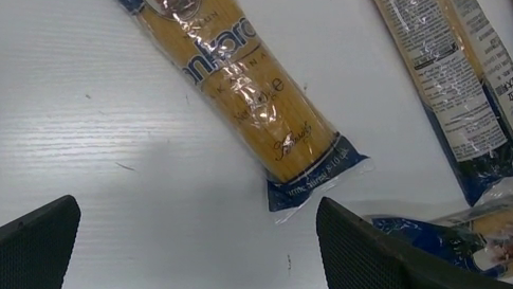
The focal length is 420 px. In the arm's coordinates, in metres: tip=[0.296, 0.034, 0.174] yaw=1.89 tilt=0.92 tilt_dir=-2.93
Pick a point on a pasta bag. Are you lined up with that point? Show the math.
Pasta bag: pixel (490, 131)
Spot straight below the gripper: (173, 186)
Error right in the image ≈ 0.243 m
Error up in the image ≈ 0.045 m
Image right, in the arm's axes = (cos(yaw), sin(yaw)) = (cos(1.89), sin(1.89)) = (-0.314, 0.949)
Image up, in the arm's axes = (-sin(yaw), cos(yaw)) = (-0.949, -0.314)
Move = error right × image right + error up × image up = 0.243 × (-0.314, 0.949) + 0.045 × (-0.949, -0.314) = (-0.119, 0.216) m
Target = tip + move = (0.296, 0.034) + (-0.119, 0.216) = (0.177, 0.250) m
Length of the move = √((-0.119)² + 0.216²) = 0.247 m
Lined up (within 0.02 m)? 0.247 ≥ 0.02, so no
